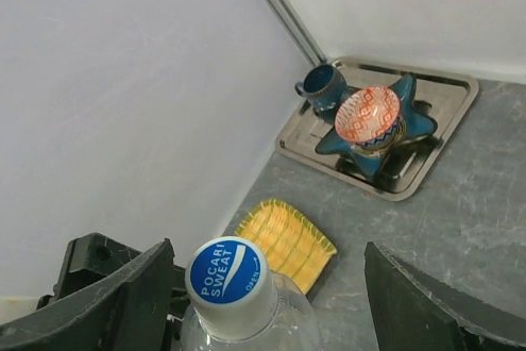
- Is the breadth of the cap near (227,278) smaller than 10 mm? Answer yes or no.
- No
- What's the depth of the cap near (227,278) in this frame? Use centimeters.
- 14.3 cm
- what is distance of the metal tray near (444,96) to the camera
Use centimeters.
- 72.2 cm
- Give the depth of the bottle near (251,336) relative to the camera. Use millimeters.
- 160 mm
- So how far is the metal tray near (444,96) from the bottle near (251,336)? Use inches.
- 26.7 in
